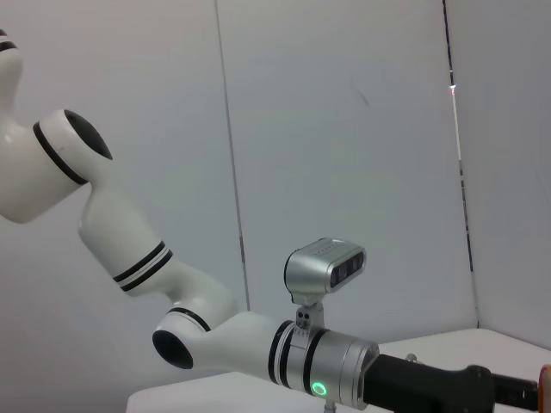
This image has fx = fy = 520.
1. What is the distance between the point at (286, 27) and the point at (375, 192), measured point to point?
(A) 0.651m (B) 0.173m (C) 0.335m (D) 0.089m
C
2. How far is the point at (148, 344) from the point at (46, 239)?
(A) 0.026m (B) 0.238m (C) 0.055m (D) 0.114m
B
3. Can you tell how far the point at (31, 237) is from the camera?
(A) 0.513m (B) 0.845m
B
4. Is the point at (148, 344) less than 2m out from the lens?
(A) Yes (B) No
A
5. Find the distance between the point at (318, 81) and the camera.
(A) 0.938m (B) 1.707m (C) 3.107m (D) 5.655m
A
